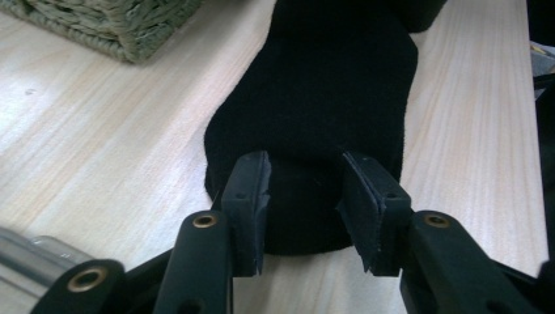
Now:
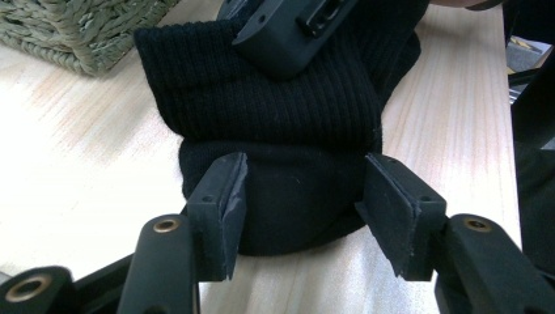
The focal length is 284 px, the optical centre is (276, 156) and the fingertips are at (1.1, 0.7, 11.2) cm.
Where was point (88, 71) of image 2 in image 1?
[130, 58]
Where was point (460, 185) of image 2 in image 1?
[485, 180]
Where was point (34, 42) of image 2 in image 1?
[81, 29]
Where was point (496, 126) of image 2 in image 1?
[521, 123]
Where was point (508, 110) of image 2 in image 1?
[533, 109]
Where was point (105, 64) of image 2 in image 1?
[146, 52]
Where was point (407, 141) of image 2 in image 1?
[434, 135]
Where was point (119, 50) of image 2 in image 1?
[158, 39]
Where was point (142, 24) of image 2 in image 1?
[179, 15]
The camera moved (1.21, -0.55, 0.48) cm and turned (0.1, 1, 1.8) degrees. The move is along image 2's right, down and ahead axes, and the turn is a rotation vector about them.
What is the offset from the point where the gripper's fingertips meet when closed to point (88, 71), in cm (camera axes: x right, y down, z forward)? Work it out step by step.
Match in image 1: (130, 58)
Lens distortion: small
With the camera's turn undone = (130, 58) rotated by (-0.1, -1, -1.8) degrees = (121, 62)
Parallax in x = 121 − 88 = 33 px
Pixels from centre = 121 − 276 = -155 px
Depth = (focal length × move right − pixels from centre × move ahead) / parallax = (284 × 1.21 − (-155) × 0.48) / 33 = (343.64 − (-74.4)) / 33 = 418.04 / 33 = 12.7 cm
Right of the camera = (x − centre x) × depth / focal length = (88 − 276) × 12.7 / 284 = -8.4 cm
Down from the camera = (y − centre y) × depth / focal length = (71 − 156) × 12.7 / 284 = -3.8 cm
From the fingertips = (right, down, depth) − fingertips = (-8.4, -3.8, 12.7) − (1.1, 0.7, 11.2) = (-9.5, -4.5, 1.5) cm
Between the fingers? no
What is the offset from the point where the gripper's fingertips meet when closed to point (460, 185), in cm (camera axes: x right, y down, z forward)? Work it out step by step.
Match in image 1: (485, 180)
Lens distortion: small
With the camera's turn undone = (485, 180) rotated by (-0.1, -1, -1.8) degrees = (478, 174)
Parallax in x = 478 − 460 = 18 px
Pixels from centre = 478 − 276 = 202 px
Depth = (focal length × move right − pixels from centre × move ahead) / parallax = (284 × 1.21 − 202 × 0.48) / 18 = (343.64 − 96.96) / 18 = 246.68 / 18 = 13.7 cm
Right of the camera = (x − centre x) × depth / focal length = (460 − 276) × 13.7 / 284 = 8.9 cm
Down from the camera = (y − centre y) × depth / focal length = (185 − 156) × 13.7 / 284 = 1.4 cm
From the fingertips = (right, down, depth) − fingertips = (8.9, 1.4, 13.7) − (1.1, 0.7, 11.2) = (7.8, 0.7, 2.5) cm
Between the fingers? no
